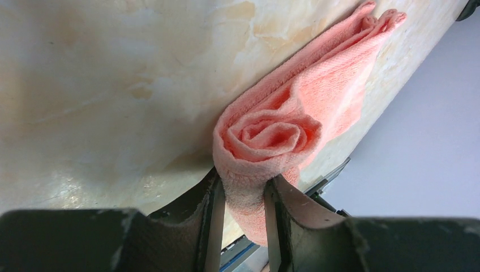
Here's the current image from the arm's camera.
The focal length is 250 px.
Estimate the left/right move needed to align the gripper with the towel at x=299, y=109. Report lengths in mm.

right: 29 mm

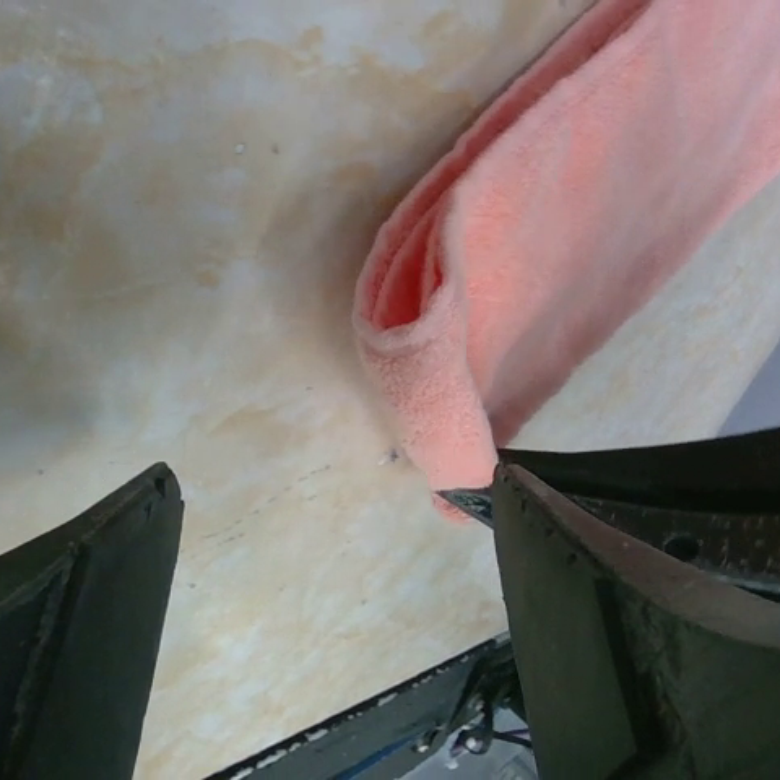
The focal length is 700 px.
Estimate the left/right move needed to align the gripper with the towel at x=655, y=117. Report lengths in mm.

right: 107 mm

